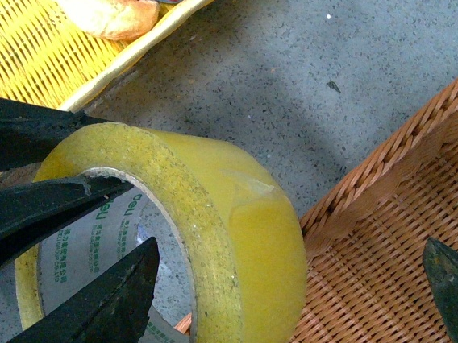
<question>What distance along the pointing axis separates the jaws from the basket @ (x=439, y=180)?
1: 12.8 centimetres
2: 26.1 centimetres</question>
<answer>1</answer>
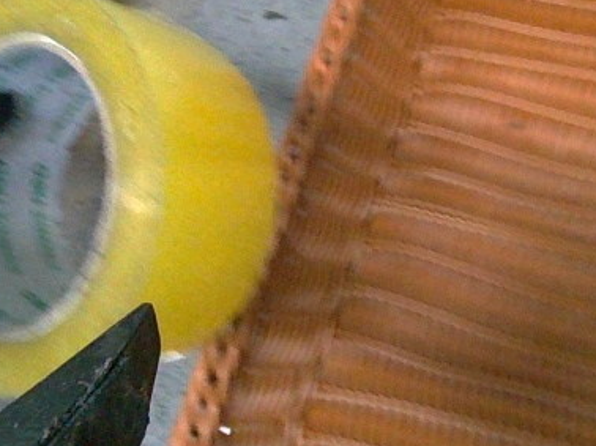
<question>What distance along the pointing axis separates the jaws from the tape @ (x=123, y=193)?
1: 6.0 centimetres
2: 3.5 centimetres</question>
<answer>1</answer>
